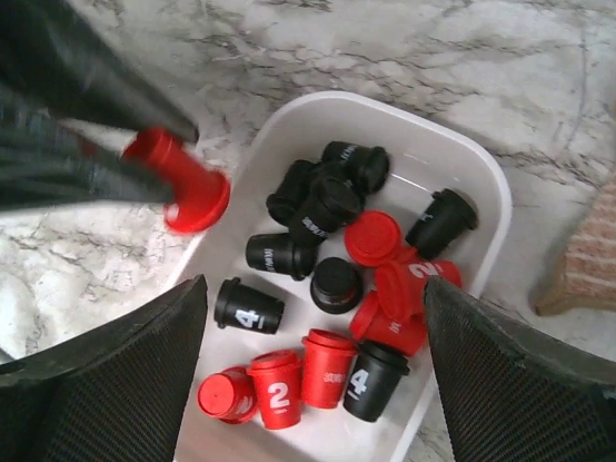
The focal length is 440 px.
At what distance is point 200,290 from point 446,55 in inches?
12.08

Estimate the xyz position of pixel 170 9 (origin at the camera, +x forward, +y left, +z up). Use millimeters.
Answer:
(419, 130, 210)

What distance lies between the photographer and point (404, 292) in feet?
0.786

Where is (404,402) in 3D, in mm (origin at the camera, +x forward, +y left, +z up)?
(282, -63, -113)

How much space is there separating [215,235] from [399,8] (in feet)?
0.846

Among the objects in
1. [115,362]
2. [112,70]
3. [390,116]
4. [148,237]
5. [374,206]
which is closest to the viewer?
[115,362]

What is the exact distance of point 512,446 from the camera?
80 millimetres

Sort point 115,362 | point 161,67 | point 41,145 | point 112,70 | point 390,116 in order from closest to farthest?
point 115,362
point 41,145
point 112,70
point 390,116
point 161,67

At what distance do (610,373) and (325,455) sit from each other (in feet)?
0.818

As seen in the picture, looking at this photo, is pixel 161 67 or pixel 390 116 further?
pixel 161 67

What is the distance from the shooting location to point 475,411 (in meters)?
0.099

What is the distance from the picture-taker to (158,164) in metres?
0.172

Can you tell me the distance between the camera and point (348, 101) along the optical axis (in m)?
0.284

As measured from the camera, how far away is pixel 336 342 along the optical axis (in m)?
0.268

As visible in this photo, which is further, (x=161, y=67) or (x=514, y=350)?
(x=161, y=67)

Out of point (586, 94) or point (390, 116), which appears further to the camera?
point (586, 94)

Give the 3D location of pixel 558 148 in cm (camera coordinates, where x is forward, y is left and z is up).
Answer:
(31.6, -18.6, 6.1)

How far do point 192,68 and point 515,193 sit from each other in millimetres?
291

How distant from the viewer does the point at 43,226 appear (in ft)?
1.213

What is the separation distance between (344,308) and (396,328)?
0.040 meters

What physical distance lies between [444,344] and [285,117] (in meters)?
0.204

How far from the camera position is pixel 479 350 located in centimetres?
9.6

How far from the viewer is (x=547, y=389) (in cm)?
6.7
